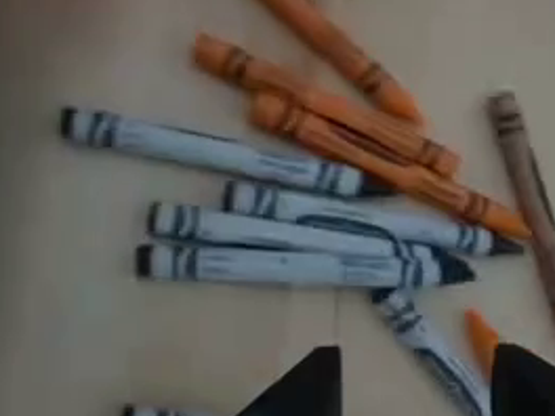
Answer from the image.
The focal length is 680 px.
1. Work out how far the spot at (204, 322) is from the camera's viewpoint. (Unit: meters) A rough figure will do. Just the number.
0.18
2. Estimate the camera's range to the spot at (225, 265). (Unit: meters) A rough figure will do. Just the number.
0.18
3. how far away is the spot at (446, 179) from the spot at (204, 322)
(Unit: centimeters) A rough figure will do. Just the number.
8
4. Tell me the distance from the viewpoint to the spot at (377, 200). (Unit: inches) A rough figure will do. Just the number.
8
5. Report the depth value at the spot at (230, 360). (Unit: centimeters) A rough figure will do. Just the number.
18
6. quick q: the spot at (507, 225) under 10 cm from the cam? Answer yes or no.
No
